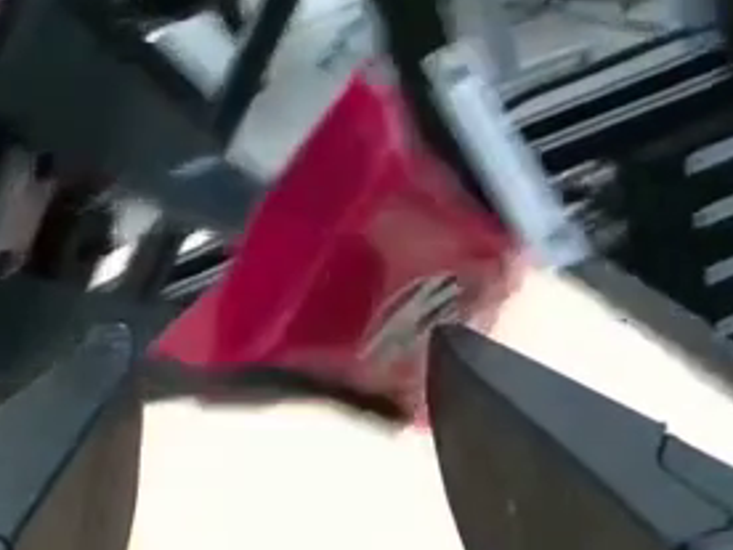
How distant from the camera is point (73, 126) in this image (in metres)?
0.137

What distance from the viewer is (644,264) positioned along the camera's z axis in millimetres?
625

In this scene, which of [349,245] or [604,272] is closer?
[349,245]

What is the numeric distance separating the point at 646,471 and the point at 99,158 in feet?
0.324

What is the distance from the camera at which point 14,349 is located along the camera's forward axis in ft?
0.455

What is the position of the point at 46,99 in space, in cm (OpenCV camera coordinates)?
(-5.3, -2.9, 13.5)

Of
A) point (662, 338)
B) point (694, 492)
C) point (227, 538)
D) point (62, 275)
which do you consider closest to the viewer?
point (694, 492)

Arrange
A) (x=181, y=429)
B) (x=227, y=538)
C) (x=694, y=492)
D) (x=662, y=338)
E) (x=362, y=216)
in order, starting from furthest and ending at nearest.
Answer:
(x=181, y=429), (x=662, y=338), (x=227, y=538), (x=362, y=216), (x=694, y=492)

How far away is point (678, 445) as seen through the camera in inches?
3.16

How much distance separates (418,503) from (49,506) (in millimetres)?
301

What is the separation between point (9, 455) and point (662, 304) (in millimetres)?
398

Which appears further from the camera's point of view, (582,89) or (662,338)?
(582,89)

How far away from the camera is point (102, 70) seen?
0.137 metres

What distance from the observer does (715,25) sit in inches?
25.68

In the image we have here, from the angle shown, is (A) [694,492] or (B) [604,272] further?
(B) [604,272]

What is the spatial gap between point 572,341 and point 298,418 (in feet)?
0.435

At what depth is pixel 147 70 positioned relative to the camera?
0.468 ft

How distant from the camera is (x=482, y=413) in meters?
0.093

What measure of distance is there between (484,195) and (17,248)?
0.407 metres

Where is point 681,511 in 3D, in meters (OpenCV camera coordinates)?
(0.022, 0.017, 0.068)

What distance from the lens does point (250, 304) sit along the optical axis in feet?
0.405

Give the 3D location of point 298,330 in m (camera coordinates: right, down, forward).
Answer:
(-0.010, 0.008, 0.124)

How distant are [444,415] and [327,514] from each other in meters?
0.269
